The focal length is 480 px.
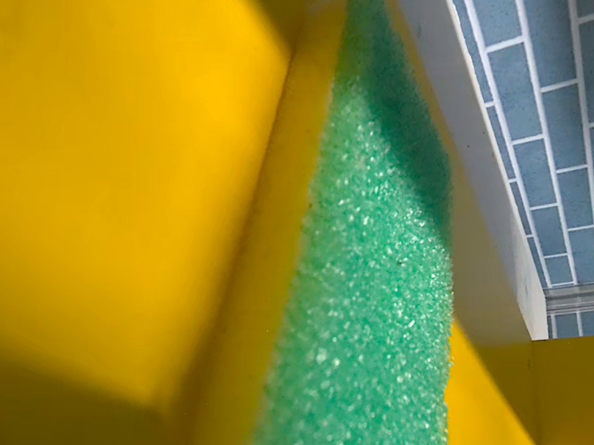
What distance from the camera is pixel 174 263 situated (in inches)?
3.09

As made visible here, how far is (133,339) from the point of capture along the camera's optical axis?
0.231ft

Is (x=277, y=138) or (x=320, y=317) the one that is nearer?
(x=320, y=317)

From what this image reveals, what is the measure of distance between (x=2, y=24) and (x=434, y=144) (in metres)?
0.11

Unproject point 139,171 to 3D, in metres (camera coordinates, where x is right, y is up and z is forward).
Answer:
(-0.023, 0.006, 0.078)

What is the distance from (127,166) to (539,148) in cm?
56.0

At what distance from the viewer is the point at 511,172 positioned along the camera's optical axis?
1.894 ft

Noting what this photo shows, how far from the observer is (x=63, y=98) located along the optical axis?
72 millimetres

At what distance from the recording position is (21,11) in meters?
0.07

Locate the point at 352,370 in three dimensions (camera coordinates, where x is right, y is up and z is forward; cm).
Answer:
(1.0, -2.6, 8.6)

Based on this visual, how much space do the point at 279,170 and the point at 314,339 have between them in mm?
35

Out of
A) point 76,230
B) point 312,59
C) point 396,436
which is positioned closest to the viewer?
point 76,230

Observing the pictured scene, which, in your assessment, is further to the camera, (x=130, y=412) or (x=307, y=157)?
(x=307, y=157)

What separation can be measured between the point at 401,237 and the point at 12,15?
80 millimetres

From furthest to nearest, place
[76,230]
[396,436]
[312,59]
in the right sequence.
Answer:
1. [312,59]
2. [396,436]
3. [76,230]

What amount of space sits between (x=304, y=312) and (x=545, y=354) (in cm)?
42.4

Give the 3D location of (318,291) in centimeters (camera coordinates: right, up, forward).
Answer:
(0.4, -1.2, 8.4)

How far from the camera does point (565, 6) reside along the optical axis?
1.344 ft

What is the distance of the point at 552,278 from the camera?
0.74 meters

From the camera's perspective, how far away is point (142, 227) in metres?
0.07

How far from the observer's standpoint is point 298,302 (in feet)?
0.26

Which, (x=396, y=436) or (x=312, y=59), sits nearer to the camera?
(x=396, y=436)

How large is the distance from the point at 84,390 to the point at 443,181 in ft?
0.36
